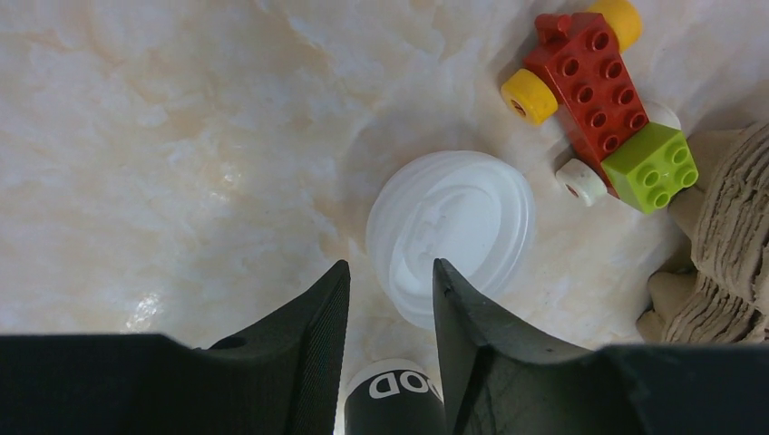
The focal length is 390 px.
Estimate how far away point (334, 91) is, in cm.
18.3
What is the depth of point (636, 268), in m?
0.288
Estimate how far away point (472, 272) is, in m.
0.224
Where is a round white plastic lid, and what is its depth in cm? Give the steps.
Pixel: (452, 212)
Endpoints: (375, 269), (530, 189)
Size in the image = sqrt((530 - 375)**2 + (269 - 189)**2) = 174 px
Actual size ~ 9.0 cm
Distance = focal length * actual size / size in the image = 390 * 9.0 / 174 = 20.2 cm
